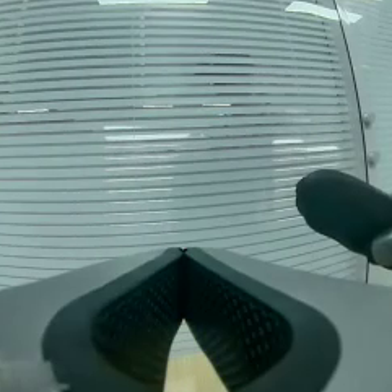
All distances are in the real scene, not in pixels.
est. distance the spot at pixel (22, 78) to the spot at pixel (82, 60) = 14.0 cm.
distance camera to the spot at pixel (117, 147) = 46.5 cm.
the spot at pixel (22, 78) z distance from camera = 40.0 cm.
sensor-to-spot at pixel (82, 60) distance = 42.1 cm.
